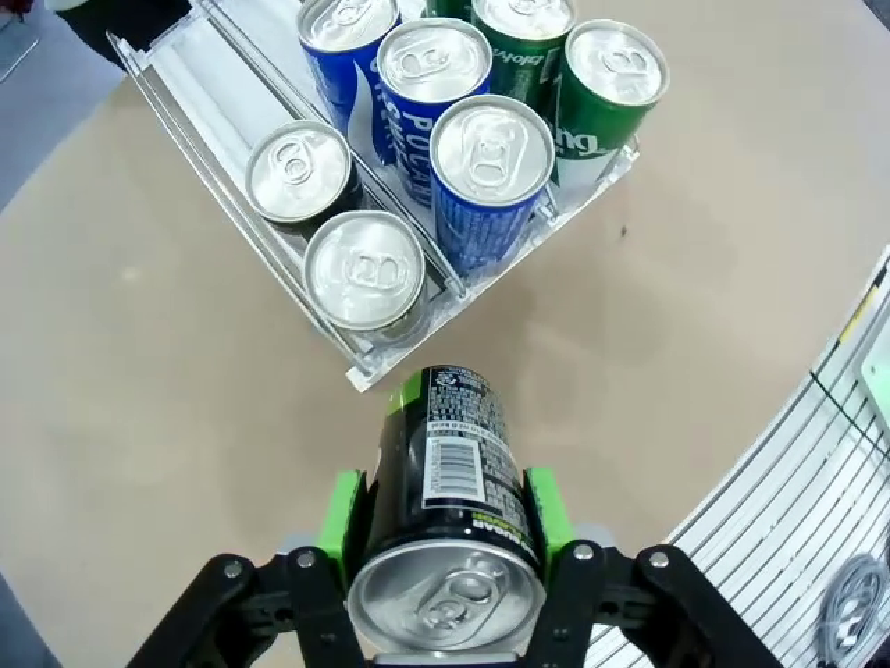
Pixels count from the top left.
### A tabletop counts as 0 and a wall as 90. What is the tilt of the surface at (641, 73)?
Approximately 5°.

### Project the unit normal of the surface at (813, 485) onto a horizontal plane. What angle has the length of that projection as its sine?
Approximately 1°.

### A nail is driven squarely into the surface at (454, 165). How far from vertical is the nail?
Approximately 3°.

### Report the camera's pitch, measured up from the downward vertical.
Approximately 6°.

